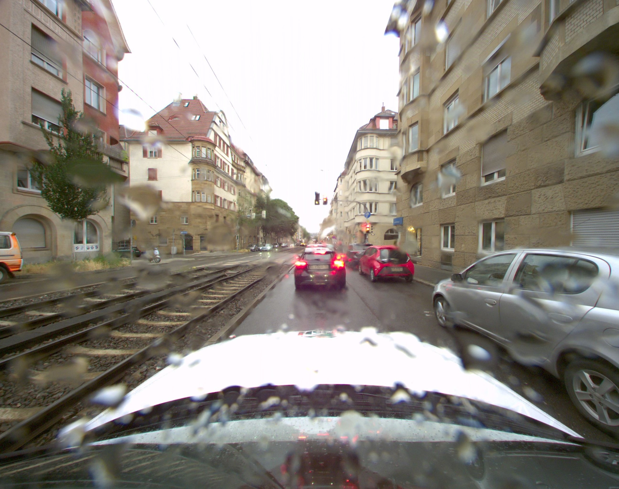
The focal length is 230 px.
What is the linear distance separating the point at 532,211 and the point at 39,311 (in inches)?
543

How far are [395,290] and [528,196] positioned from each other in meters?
5.14

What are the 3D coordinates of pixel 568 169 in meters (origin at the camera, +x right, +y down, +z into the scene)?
(6.78, -1.94, 6.16)

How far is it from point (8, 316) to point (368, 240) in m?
32.8

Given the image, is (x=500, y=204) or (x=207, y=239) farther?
(x=207, y=239)

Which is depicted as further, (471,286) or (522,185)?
(522,185)

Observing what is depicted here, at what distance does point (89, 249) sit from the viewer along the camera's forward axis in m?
16.9

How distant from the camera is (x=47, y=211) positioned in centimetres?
1403

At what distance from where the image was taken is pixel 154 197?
35.0 m

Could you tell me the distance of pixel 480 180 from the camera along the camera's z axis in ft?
31.6

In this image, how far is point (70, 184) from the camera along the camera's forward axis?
11302 millimetres

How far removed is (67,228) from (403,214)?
2324cm

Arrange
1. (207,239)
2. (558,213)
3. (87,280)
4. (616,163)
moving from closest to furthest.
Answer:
(616,163)
(558,213)
(87,280)
(207,239)

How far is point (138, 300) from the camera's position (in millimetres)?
6021

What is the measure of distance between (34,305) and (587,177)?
1411 cm

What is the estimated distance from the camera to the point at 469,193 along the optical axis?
10.1 meters

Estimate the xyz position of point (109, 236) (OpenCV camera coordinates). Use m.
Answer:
(-16.08, -0.47, 18.20)

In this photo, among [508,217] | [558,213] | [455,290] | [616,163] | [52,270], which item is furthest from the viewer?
[52,270]

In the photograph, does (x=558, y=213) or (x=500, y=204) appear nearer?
(x=558, y=213)

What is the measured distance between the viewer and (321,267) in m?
7.64

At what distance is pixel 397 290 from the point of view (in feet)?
28.9

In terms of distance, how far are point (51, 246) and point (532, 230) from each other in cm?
2437

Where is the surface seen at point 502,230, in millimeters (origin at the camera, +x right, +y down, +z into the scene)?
(6973, -474, 8548)
